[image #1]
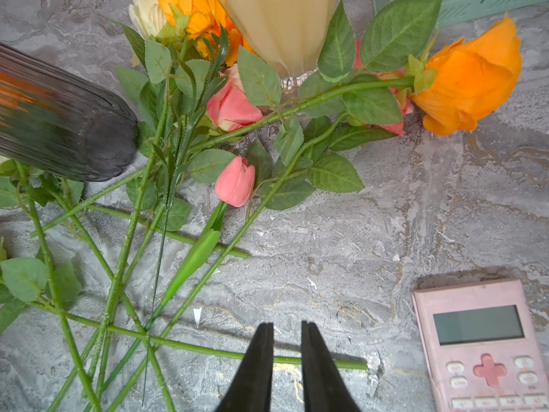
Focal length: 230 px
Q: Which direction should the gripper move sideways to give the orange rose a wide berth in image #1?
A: left
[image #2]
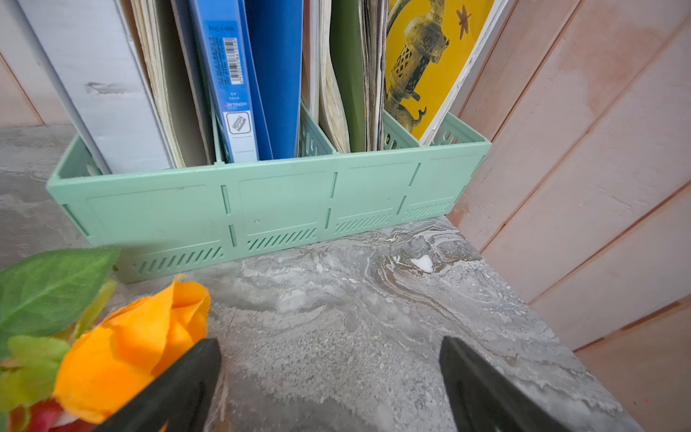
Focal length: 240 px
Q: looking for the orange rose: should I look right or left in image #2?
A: left
